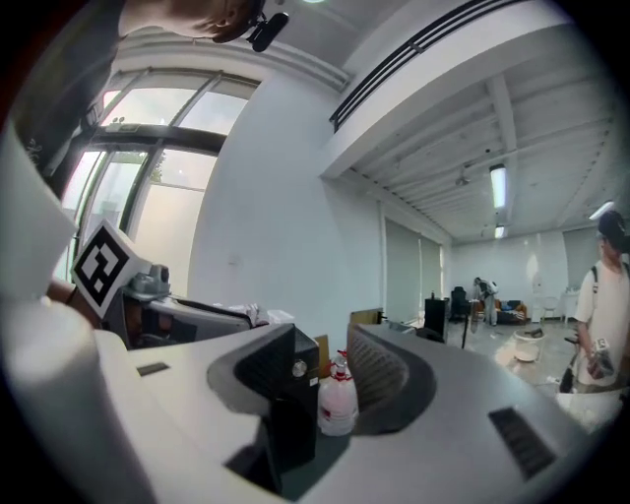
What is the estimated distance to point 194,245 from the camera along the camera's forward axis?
1021mm

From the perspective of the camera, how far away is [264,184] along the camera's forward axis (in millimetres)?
1400

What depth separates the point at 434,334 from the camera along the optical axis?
1.682 m

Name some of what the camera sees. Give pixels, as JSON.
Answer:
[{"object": "white bottle", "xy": [337, 403]}]

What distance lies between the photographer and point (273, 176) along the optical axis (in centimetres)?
145.5

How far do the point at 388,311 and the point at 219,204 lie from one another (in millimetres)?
2753

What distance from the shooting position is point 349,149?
50.74 inches

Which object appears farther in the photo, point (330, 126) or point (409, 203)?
point (409, 203)

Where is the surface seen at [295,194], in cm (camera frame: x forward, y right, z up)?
(157.0, -28.3, 61.2)

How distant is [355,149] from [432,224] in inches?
126.12

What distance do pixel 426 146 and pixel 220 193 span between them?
7.317 ft

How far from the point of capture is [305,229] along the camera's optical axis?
62.37 inches

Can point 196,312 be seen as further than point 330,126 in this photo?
No

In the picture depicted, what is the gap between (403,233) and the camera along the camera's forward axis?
2.884 m

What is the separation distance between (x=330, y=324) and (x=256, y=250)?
1.120m

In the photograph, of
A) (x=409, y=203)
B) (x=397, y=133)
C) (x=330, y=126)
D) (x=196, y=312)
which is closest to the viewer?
(x=196, y=312)

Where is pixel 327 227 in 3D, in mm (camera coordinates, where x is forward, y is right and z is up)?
(1734, 70, 258)

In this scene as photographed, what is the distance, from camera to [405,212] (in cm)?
260.0
